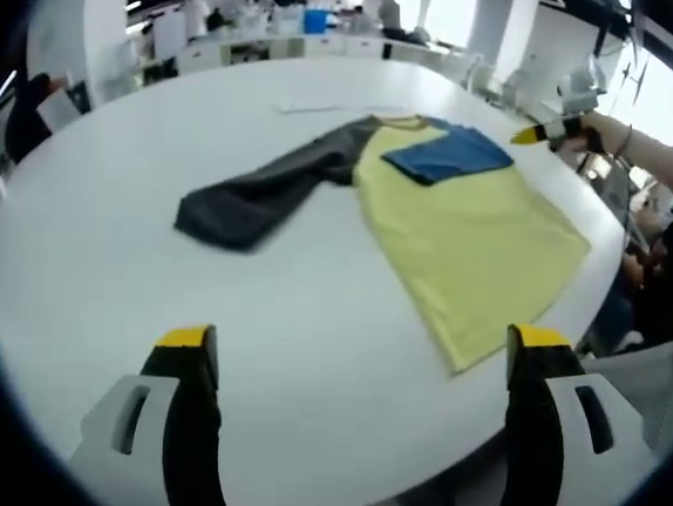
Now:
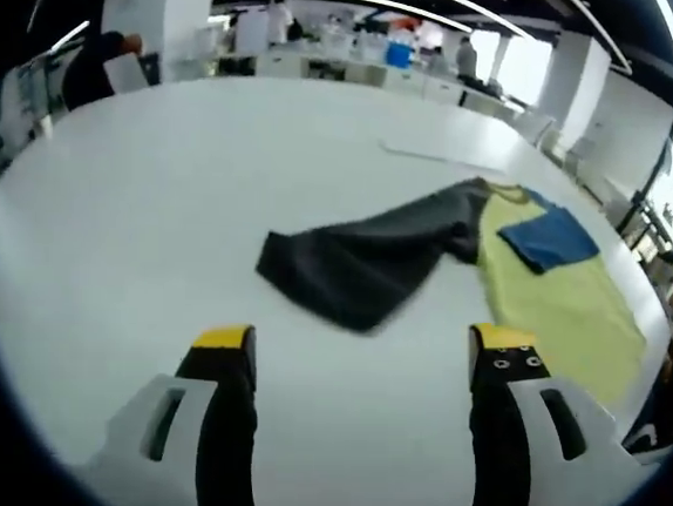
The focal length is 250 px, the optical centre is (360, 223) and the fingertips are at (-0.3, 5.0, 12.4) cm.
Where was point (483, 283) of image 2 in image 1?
[359, 200]
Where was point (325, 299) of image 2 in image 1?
[220, 236]
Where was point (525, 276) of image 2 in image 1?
[410, 189]
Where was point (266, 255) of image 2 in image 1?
[181, 214]
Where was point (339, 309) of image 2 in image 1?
[230, 237]
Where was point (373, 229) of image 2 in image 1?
[258, 175]
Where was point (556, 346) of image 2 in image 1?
[450, 249]
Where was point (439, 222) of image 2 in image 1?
[312, 157]
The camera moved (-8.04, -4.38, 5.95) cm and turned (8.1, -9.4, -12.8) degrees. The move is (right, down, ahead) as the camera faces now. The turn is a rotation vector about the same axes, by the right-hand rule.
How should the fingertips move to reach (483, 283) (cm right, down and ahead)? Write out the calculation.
Match in image 1: (359, 200)
Lens distortion: too large to triangulate
Estimated depth ≈ 23.4 cm
Right of the camera ≈ 13.0 cm
Down from the camera ≈ 6.3 cm
From the fingertips = (right, down, depth) - fingertips = (13.0, 6.3, 23.4) - (-0.3, 5.0, 12.4) = (13.3, 1.3, 11.0) cm
Would closing now pinch that exact spot? no
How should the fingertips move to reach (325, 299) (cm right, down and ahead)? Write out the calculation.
Match in image 1: (220, 236)
Lens distortion: too large to triangulate
Estimated depth ≈ 18.3 cm
Right of the camera ≈ -2.6 cm
Down from the camera ≈ 5.8 cm
From the fingertips = (right, down, depth) - fingertips = (-2.6, 5.8, 18.3) - (-0.3, 5.0, 12.4) = (-2.3, 0.8, 5.9) cm
Would closing now pinch that exact spot? no
